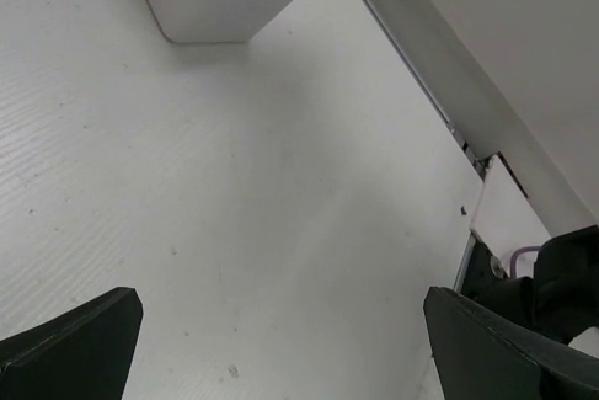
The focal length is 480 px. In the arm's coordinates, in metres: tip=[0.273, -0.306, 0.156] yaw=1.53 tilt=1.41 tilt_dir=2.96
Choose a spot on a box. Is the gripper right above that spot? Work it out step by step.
Box: at (204, 10)
Where the gripper would land: (106, 372)
Error right in the image ≈ 0.007 m
Error up in the image ≈ 0.238 m
Image right, in the arm's axes = (cos(yaw), sin(yaw)) = (cos(1.53), sin(1.53)) = (0.041, 0.999)
Image up, in the arm's axes = (-sin(yaw), cos(yaw)) = (-0.999, 0.041)
Move = error right * image right + error up * image up = 0.007 * (0.041, 0.999) + 0.238 * (-0.999, 0.041) = (-0.237, 0.017) m
Target = tip + move = (0.273, -0.306) + (-0.237, 0.017) = (0.036, -0.289) m
Distance to move = sqrt((-0.237)^2 + 0.017^2) = 0.238 m
Lined up (within 0.02 m)? 0.238 >= 0.02, so no
